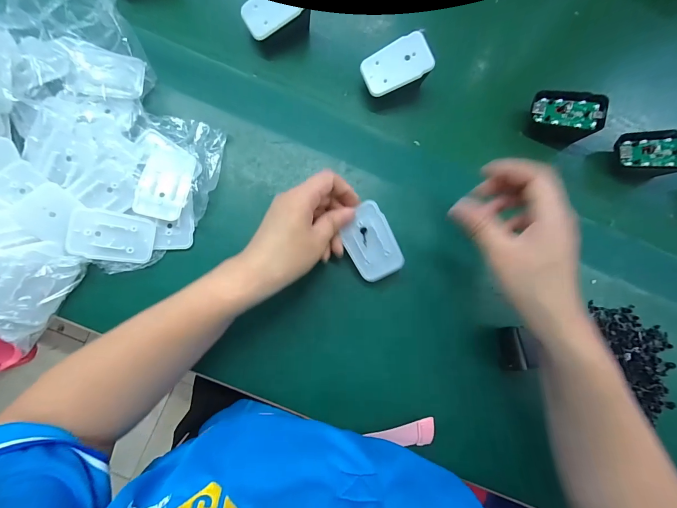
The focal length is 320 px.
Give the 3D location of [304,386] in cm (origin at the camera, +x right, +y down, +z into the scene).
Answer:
(-3.4, 13.1, 31.4)

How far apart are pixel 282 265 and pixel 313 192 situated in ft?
0.210

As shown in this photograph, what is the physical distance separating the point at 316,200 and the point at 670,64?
0.540 m

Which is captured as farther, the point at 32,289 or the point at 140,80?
the point at 140,80

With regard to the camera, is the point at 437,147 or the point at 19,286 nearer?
the point at 19,286

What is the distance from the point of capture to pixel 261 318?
317 millimetres

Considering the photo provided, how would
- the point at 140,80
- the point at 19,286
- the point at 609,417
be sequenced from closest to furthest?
the point at 609,417 → the point at 19,286 → the point at 140,80

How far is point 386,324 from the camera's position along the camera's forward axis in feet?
1.112

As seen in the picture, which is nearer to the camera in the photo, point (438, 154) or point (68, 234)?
point (68, 234)

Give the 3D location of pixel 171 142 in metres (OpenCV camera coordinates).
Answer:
(-0.165, -0.111, 0.315)

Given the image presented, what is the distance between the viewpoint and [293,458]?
199 millimetres

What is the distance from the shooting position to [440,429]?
0.320m

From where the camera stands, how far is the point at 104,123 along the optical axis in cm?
30.4

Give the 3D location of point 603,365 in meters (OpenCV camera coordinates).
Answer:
(0.182, 0.076, 0.218)

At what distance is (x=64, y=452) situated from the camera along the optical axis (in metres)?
0.204

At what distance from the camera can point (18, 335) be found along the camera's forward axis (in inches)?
11.25

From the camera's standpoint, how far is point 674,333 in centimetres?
37.0

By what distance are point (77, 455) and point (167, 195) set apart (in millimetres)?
213

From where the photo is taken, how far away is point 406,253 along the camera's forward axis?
33.4 cm

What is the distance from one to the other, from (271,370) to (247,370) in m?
0.023

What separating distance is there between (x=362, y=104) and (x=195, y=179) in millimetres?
196

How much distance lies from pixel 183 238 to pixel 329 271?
14.8 cm

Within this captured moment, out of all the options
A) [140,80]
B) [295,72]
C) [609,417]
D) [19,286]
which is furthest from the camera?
[295,72]
